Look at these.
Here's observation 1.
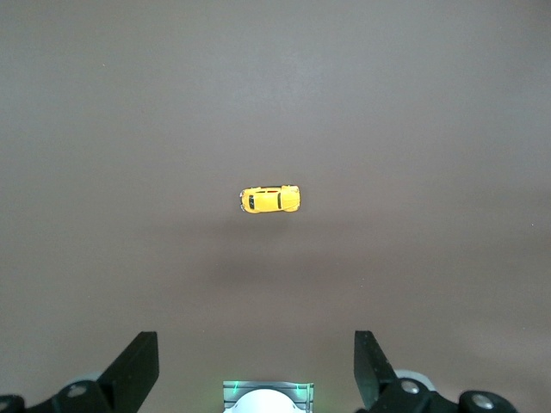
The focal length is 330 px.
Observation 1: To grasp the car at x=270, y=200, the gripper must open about 0.045 meters.
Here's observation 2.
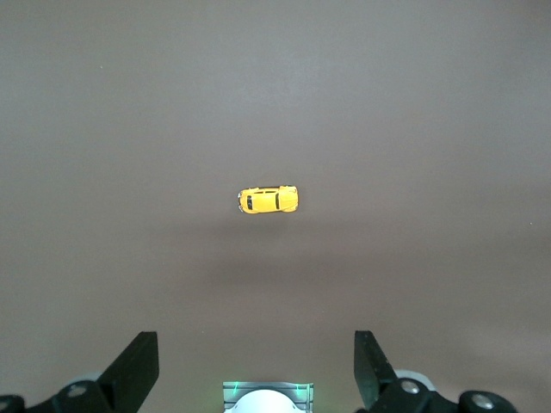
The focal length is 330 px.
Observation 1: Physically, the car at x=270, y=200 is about 0.107 meters in length.
